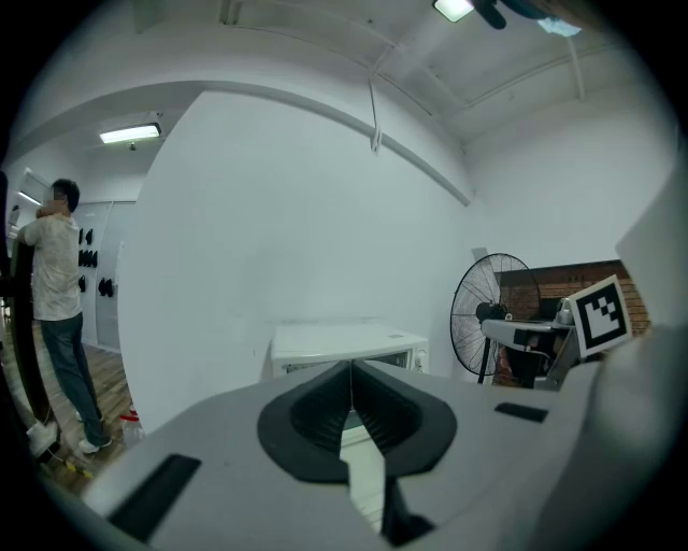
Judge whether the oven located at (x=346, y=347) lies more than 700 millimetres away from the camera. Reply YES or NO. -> NO
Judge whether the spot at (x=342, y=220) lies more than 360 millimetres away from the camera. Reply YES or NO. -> YES
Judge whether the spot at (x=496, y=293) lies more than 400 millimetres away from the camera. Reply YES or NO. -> YES
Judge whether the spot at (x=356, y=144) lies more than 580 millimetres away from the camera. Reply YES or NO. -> YES
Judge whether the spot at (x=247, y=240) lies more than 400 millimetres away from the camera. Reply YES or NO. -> YES
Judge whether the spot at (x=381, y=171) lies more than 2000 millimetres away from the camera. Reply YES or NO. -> NO
